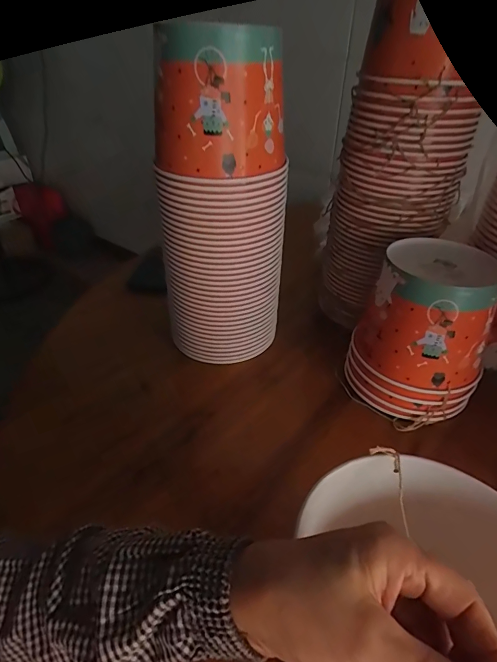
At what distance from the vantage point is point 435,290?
435mm

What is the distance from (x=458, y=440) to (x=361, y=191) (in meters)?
0.338

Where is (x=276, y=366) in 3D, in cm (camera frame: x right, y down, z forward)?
(4.1, 5.1, 58.5)

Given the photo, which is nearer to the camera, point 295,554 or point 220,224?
point 295,554

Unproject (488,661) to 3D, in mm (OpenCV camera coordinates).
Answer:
(101, 138, 168)

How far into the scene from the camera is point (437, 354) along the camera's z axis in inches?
17.83

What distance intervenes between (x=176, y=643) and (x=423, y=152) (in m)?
0.522

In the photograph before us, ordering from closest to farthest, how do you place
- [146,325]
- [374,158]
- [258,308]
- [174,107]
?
[174,107] → [374,158] → [258,308] → [146,325]

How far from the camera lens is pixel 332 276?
66.0 centimetres

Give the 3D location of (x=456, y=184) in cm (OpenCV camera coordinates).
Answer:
(27.3, -19.2, 52.8)

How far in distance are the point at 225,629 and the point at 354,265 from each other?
537mm

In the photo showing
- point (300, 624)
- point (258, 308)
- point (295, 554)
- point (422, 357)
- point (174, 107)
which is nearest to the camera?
point (300, 624)

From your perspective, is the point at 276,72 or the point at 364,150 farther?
the point at 364,150

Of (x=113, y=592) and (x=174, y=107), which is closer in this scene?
(x=113, y=592)

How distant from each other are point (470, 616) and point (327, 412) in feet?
1.145

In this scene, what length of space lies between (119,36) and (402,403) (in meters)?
0.467

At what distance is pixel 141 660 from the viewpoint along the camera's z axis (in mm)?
202

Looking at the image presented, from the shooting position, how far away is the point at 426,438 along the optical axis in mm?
489

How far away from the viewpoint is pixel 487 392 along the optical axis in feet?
1.821

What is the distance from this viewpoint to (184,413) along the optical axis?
1.671 ft

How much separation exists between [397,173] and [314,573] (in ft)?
1.530

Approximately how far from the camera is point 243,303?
564 mm

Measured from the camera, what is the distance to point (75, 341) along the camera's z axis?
2.688 feet
